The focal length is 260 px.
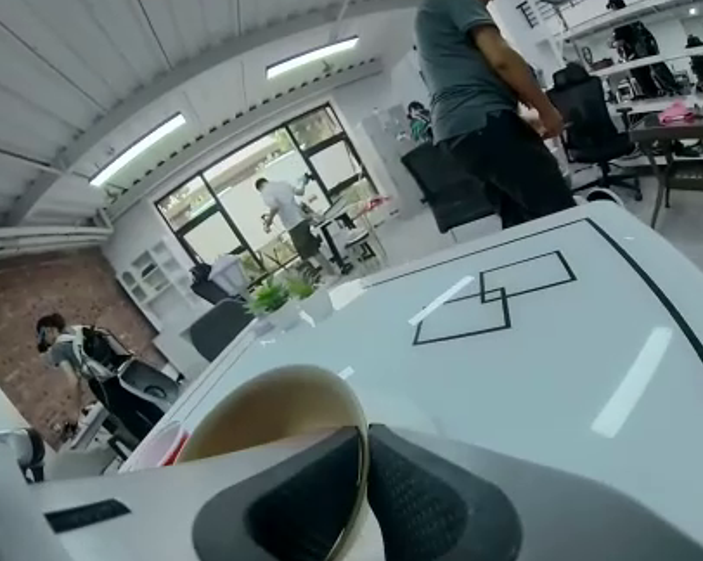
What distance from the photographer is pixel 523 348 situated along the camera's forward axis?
0.177m

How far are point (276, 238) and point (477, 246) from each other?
3985mm

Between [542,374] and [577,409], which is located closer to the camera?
[577,409]

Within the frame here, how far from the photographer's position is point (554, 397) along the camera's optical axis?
0.130 m

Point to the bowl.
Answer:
(258, 414)

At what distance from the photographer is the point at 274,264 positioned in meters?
4.071

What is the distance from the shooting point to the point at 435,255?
0.420m

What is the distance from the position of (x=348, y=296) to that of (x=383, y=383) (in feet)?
0.814

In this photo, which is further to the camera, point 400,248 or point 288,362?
point 400,248

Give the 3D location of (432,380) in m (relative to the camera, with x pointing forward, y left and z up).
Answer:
(0.205, -0.068, -0.084)

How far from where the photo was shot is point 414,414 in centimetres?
18.3

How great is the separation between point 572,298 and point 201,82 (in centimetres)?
359.4

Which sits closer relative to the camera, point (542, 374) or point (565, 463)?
point (565, 463)

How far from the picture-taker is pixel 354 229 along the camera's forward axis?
3.289 m

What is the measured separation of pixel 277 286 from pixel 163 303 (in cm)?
399.5

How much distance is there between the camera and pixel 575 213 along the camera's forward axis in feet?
0.943

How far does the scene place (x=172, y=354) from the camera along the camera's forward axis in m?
3.443

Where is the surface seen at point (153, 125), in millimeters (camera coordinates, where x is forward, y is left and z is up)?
(2438, 2319, 1847)
